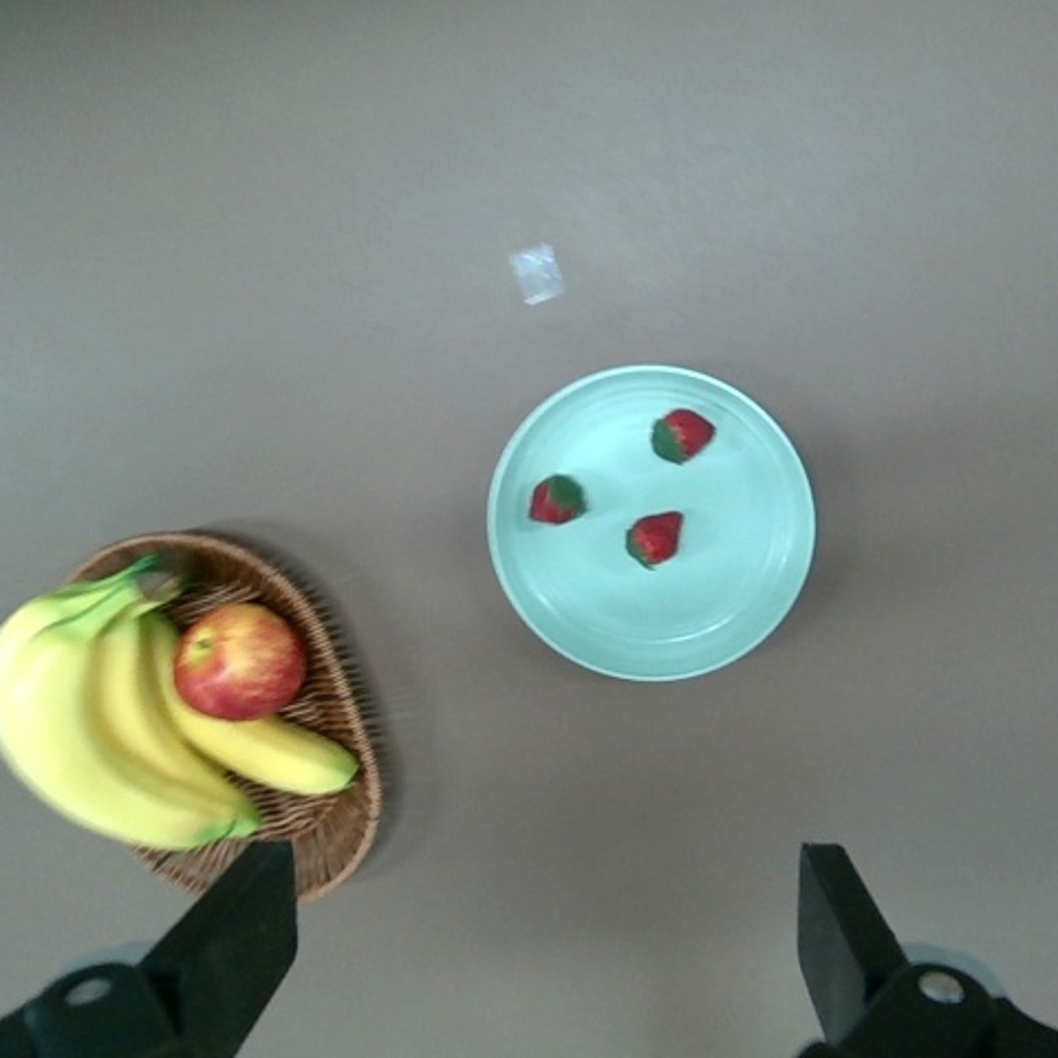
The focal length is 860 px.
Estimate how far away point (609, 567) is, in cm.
55.0
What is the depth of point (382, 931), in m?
0.642
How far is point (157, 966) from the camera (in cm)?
11.4
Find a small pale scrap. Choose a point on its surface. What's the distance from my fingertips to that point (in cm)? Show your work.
Where the fingertips would meet: pixel (550, 861), depth ≈ 16.4 cm
Small pale scrap: pixel (536, 274), depth ≈ 51.5 cm
Ahead = object depth − fingertip depth = 51.5 − 16.4 = 35.1 cm
Right of the fingertips ≈ -3.0 cm
Down from the fingertips ≈ -22.2 cm
Distance = √(ahead² + right² + down²) = √(35.1² + (-3.0)² + (-22.2)²) = 41.6 cm
